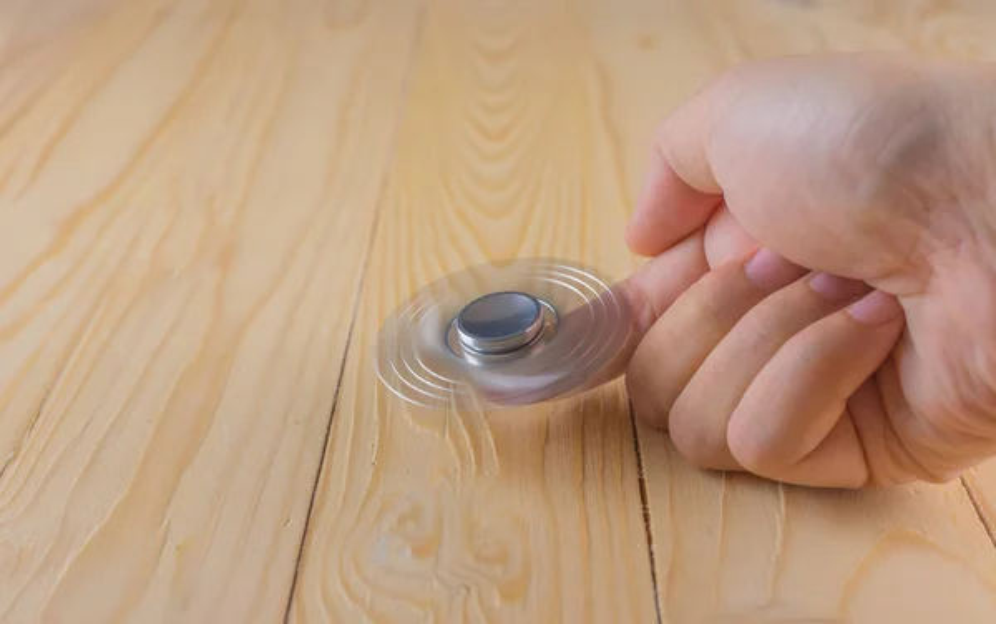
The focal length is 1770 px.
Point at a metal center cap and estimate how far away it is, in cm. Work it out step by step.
Position in the image: (500, 322)
Endpoints: (457, 332), (541, 314)
Size in the image = sqrt((541 - 457)^2 + (332 - 314)^2) = 86 px
Physical size ≈ 2.3 cm
Depth = focal length * physical size / size in the image = 1770 * 2.3 / 86 = 47.3 cm
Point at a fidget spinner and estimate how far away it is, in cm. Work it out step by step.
Position in the image: (505, 336)
Endpoints: (375, 359), (631, 316)
Size in the image = sqrt((631 - 375)^2 + (359 - 316)^2) = 260 px
Physical size ≈ 6.8 cm
Depth = focal length * physical size / size in the image = 1770 * 6.8 / 260 = 46.3 cm
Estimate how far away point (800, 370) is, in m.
0.390
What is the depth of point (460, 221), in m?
0.536
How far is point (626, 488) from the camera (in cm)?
41.9
